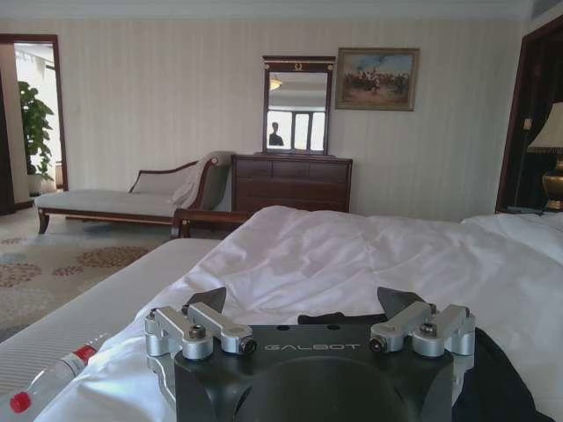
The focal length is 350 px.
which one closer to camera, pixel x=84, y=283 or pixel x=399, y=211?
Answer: Pixel x=84, y=283
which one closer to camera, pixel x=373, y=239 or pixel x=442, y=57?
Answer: Pixel x=373, y=239
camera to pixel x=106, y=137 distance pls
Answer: 3.93 m
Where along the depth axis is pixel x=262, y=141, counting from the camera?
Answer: 3.74 m
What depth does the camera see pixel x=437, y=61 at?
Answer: 3.44 m
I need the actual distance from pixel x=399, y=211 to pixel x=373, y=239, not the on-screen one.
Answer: 2.63 m
